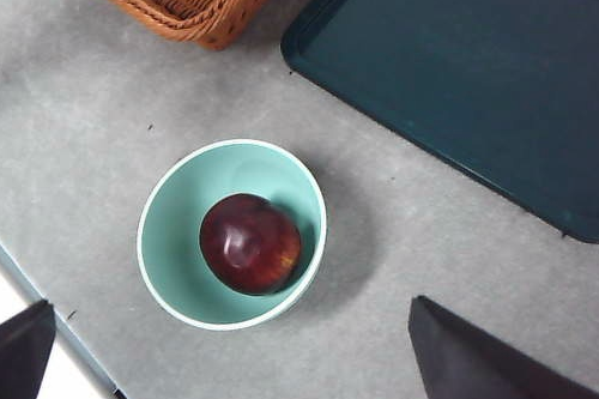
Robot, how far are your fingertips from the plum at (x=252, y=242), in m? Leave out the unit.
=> 0.195
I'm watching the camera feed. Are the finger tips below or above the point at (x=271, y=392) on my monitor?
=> above
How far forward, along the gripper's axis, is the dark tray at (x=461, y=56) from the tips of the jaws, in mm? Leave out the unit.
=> 280
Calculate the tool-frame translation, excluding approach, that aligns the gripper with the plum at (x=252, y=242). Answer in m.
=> right 0.011, then down 0.075
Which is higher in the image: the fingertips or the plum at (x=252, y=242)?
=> the plum at (x=252, y=242)
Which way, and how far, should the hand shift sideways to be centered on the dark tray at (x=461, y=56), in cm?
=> right 15.9
